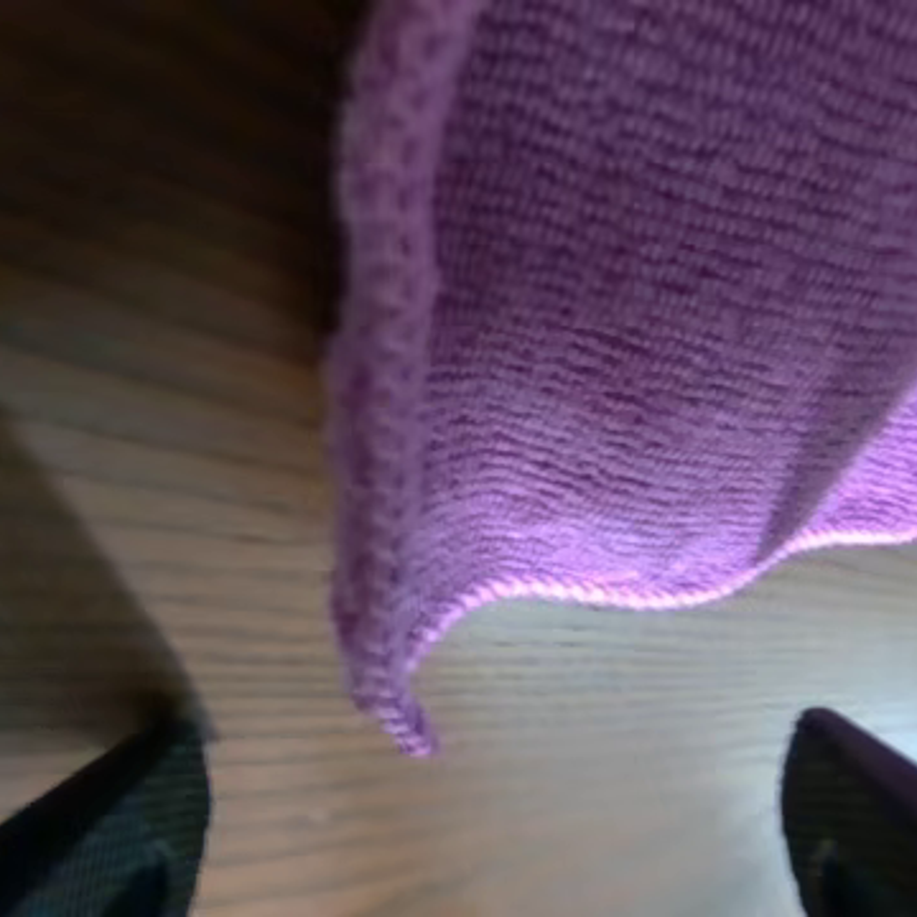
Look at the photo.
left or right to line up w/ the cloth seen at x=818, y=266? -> Right
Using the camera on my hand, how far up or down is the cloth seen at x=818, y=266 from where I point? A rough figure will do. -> 2in up
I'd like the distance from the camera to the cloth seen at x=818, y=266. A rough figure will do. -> 3in
